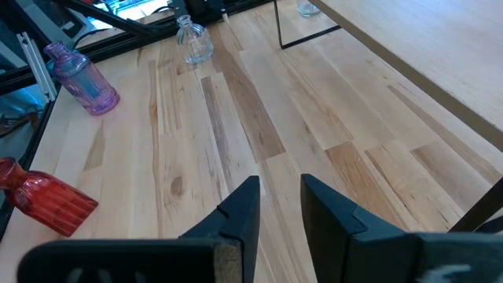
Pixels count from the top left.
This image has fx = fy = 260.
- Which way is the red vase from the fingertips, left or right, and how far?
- left by 255 millimetres
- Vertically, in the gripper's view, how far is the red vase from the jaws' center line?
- down by 113 millimetres
